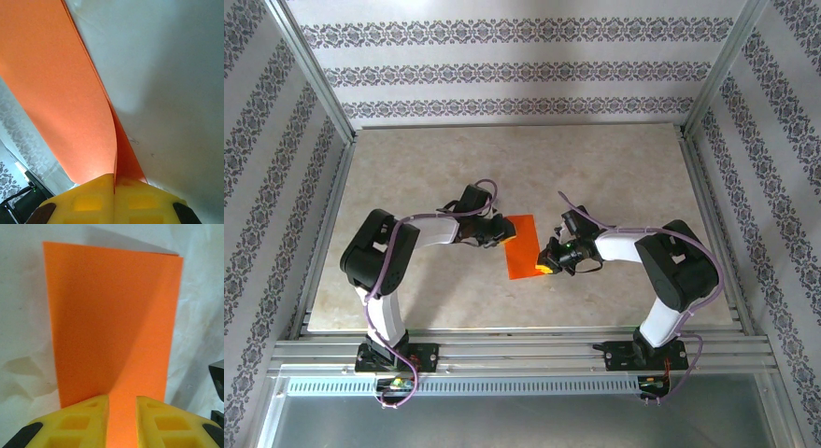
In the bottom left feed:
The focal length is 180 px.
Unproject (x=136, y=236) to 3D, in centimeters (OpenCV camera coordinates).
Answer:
(1.3, -5.1, 9.3)

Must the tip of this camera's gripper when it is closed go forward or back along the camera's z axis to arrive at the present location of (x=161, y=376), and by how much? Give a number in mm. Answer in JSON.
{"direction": "forward", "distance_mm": 51}

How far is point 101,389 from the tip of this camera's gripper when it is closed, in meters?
0.016

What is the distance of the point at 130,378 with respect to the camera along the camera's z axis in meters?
0.118

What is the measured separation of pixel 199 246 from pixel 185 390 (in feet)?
0.453

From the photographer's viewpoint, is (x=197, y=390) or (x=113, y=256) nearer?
(x=113, y=256)

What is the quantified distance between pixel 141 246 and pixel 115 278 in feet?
0.084

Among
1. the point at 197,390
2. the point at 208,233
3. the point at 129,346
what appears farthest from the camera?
the point at 197,390

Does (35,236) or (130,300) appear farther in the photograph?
(130,300)

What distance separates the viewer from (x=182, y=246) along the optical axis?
0.398ft

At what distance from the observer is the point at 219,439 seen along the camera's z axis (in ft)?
0.173

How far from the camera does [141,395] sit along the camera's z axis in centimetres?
13.1

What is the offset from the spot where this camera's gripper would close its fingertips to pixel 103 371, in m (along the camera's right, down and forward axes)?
(-0.010, -0.016, 0.007)

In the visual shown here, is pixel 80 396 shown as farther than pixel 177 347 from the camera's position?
No

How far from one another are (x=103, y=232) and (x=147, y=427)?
0.080 metres

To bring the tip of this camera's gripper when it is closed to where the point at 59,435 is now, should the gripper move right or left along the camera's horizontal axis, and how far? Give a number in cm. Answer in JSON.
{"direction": "left", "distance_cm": 2.2}

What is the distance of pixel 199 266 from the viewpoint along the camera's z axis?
144 mm

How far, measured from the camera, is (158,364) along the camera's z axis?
0.136 m

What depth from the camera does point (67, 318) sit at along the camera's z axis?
7.9 cm

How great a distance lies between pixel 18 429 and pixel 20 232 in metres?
0.076

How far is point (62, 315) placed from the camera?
7.7 centimetres

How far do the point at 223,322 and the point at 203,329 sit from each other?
2.35 inches

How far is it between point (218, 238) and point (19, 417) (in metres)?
0.191

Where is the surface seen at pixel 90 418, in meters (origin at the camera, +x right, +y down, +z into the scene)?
(-0.008, 0.031, 0.068)

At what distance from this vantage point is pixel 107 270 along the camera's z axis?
0.279 ft

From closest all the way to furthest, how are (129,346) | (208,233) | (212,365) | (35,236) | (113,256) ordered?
(35,236)
(113,256)
(129,346)
(208,233)
(212,365)

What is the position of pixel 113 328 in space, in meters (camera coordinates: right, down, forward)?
(0.001, -0.004, 0.097)
